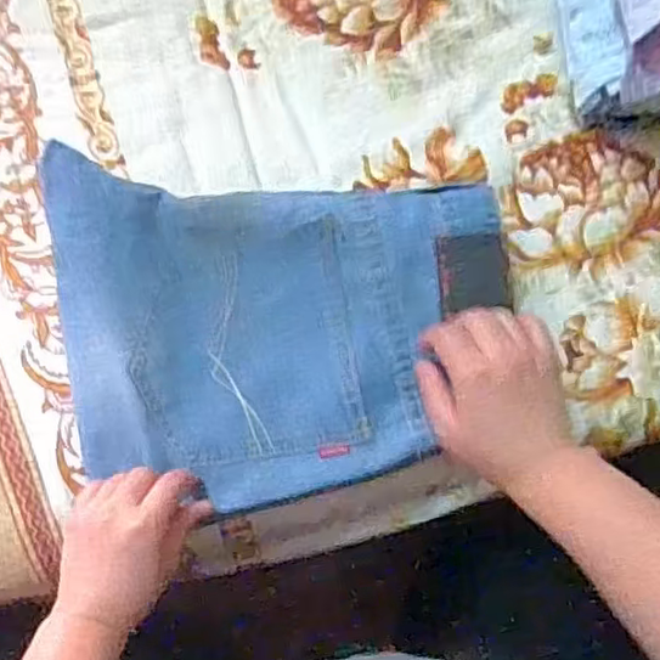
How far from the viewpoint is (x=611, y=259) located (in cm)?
62.5

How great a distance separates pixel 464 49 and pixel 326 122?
0.422 ft

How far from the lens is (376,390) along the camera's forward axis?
551 millimetres

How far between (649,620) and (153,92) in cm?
52.3

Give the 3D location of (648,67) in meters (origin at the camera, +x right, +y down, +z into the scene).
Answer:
(0.214, -0.167, 0.586)

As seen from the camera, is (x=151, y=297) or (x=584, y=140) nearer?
(x=151, y=297)

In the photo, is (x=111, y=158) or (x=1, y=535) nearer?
(x=1, y=535)

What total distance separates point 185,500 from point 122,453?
5.9 cm

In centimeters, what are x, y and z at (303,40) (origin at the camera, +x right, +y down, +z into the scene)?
(-2.6, -22.0, 67.7)

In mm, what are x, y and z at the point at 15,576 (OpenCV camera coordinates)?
(-237, 185, 527)

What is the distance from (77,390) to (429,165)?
0.323m

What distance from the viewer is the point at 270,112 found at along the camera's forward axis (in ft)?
2.136

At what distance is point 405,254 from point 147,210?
0.183 meters

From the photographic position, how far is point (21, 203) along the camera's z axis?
59.3 centimetres

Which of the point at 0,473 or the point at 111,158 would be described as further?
the point at 111,158

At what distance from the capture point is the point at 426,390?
51.2cm

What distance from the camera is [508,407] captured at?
0.462 metres

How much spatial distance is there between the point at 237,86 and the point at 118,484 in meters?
0.341

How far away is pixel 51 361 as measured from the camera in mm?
556

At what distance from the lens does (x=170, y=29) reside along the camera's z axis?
671 millimetres

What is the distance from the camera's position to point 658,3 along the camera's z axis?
55.4 centimetres
